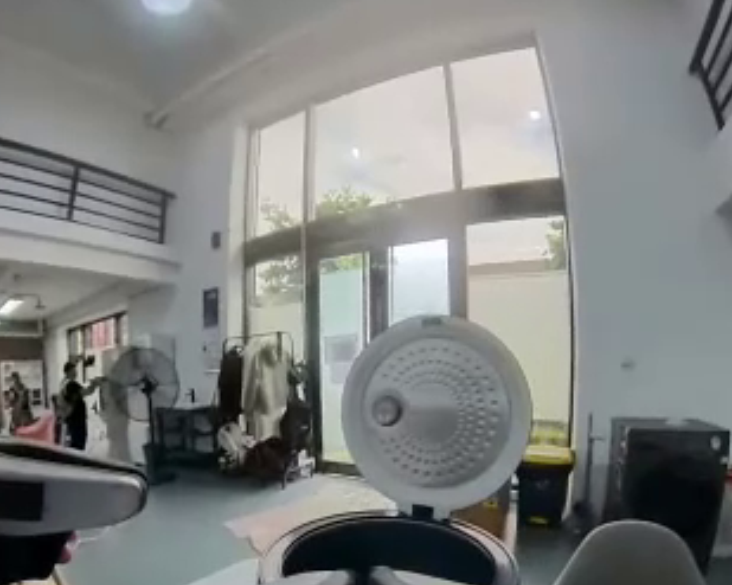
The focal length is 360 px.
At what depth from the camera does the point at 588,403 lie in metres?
3.624

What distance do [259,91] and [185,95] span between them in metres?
1.475

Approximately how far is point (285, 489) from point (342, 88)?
6861 mm

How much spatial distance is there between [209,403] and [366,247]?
157.10 inches

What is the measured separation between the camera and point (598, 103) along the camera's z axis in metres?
4.252

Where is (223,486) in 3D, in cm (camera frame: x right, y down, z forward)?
(-220.2, 284.4, 465.0)

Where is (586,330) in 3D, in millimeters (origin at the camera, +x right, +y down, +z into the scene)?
(2563, 326, 3846)

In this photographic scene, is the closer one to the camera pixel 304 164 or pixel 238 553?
pixel 238 553

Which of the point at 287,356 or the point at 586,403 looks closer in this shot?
the point at 586,403

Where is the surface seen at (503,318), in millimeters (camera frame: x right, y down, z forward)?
(1832, 294, 4677)

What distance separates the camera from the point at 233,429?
5.369 metres

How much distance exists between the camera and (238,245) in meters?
6.781

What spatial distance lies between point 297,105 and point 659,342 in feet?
23.075

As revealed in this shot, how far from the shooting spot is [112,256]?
584.4cm

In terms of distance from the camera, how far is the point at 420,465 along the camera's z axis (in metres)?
0.631

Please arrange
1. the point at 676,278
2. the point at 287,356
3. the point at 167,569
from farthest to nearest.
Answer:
the point at 287,356
the point at 676,278
the point at 167,569

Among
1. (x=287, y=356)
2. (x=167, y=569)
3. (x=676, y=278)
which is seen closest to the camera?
(x=167, y=569)

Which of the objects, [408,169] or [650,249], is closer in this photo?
[650,249]

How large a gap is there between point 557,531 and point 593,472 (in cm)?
74.2

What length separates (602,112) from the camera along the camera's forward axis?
420.7cm

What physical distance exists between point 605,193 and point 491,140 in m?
1.810

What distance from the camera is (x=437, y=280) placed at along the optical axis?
17.052 feet

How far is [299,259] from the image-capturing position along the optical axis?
6.306 metres
